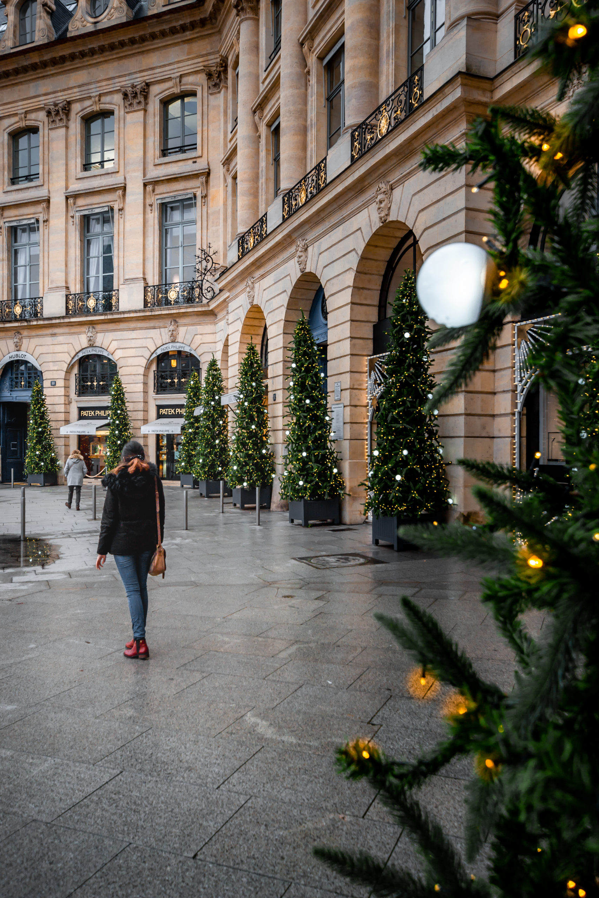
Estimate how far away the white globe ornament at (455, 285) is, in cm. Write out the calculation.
Edges: (455, 242), (455, 327)
Actual size ~ 16.4 cm
Apparent size = 327 - 242 = 85 px
Focal length ~ 630 px
Distance from the camera = focal length * actual size / apparent size = 630 * 16.4 / 85 = 121.6 cm
